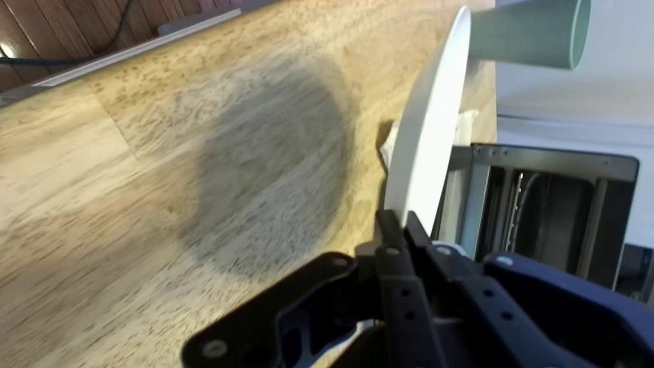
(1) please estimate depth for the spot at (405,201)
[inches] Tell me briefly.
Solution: From the lens, the spot at (405,201) is about 6.3 inches away.
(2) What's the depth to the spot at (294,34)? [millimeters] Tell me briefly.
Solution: The distance from the camera to the spot at (294,34) is 276 millimeters.
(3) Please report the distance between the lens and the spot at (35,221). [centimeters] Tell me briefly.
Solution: In camera coordinates, the spot at (35,221) has a depth of 17.7 centimeters.
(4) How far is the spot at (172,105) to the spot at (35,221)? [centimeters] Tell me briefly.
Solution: The distance from the spot at (172,105) to the spot at (35,221) is 8.9 centimeters.
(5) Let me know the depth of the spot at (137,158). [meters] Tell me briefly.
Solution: The range from the camera to the spot at (137,158) is 0.207 meters.
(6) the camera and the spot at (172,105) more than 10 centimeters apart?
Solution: yes
